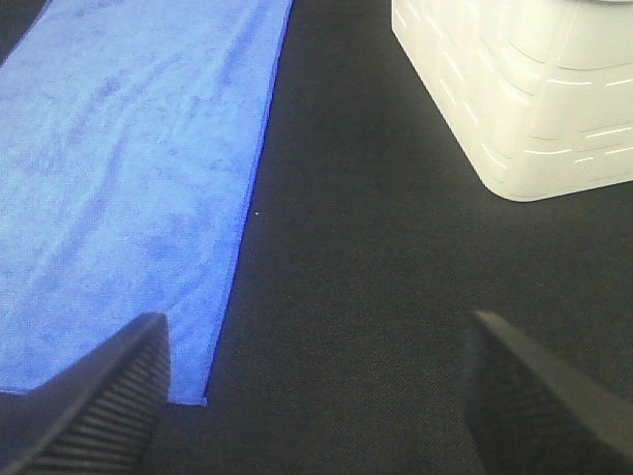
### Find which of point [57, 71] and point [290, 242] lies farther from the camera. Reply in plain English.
As for point [57, 71] and point [290, 242], the farther away is point [57, 71].

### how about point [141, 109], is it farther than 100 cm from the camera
no

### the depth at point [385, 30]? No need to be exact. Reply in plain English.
Point [385, 30] sits 57 cm from the camera.

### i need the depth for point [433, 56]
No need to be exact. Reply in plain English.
From the viewpoint of this photo, point [433, 56] is 48 cm away.

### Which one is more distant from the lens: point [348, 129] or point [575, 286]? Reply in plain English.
Measured from the camera, the farther of point [348, 129] and point [575, 286] is point [348, 129].

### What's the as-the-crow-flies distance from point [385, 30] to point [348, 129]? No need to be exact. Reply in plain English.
Point [385, 30] and point [348, 129] are 16 cm apart.

